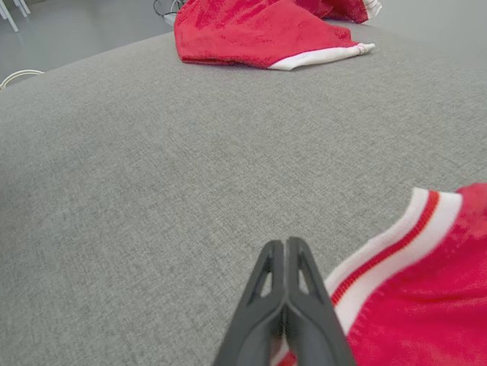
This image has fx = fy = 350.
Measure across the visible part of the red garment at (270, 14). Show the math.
Real size ≈ 23.3 cm
Opposite edges: (177, 14), (375, 14)
Size in the image = 375 - 177 = 198 px
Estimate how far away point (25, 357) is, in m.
0.141
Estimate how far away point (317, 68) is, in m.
0.292
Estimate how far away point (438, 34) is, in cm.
67.6
